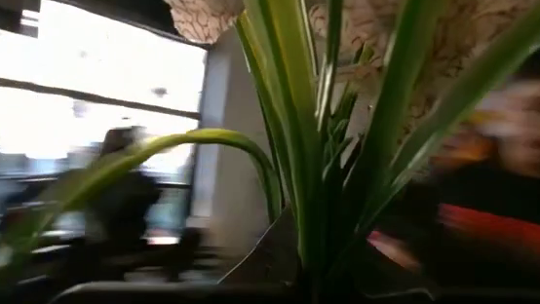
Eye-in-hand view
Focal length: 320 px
- Compute the depth of point column 306, row 174 in camera coordinates. A rough figure will do. Answer in a sentence.
- From the viewpoint of this photo, point column 306, row 174 is 8 centimetres away.
- Work out how far point column 320, row 283 is from point column 302, row 175. A rough figure will do. Answer in a sentence.
- The actual distance between point column 320, row 283 and point column 302, row 175 is close to 3 centimetres.
- What depth would a depth sensor at the camera report for point column 118, row 138? A rough figure will do. Answer in a sentence.
- In camera coordinates, point column 118, row 138 has a depth of 38 centimetres.
